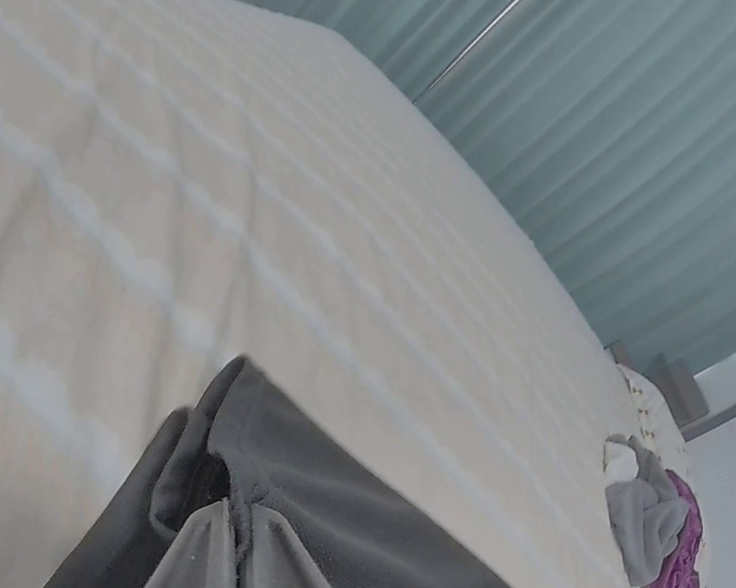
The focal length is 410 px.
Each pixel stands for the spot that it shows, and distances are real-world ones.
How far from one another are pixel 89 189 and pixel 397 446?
0.235m

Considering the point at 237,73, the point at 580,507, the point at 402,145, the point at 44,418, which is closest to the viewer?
the point at 44,418

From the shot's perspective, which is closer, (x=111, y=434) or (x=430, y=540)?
(x=111, y=434)

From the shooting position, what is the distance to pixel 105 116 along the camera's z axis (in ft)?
0.687

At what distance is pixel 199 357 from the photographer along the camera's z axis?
6.81 inches

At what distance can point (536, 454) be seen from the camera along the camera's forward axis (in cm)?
42.3

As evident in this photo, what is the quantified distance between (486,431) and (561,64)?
1495 mm

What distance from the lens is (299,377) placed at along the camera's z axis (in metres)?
0.218

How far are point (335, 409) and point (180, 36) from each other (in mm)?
411

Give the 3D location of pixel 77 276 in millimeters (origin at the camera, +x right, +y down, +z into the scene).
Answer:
(-122, -9, 143)

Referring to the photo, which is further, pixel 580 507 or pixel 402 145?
pixel 402 145

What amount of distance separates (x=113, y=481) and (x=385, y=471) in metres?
0.158

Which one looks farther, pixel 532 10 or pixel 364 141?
pixel 532 10

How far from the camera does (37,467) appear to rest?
0.096 m

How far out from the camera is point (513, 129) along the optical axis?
4.898ft

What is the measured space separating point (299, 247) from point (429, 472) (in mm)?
178

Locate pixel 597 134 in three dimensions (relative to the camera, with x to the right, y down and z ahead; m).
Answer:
(0.873, -0.574, 1.434)

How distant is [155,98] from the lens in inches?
10.29

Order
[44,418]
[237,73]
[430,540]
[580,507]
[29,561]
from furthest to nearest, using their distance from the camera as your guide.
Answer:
[580,507] > [237,73] > [430,540] > [44,418] > [29,561]

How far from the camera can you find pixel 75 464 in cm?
10.7

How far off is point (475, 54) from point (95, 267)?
5.280 feet

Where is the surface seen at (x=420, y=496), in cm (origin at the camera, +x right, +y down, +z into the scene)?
(3.8, 12.4, 24.2)

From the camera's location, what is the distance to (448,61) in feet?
4.714
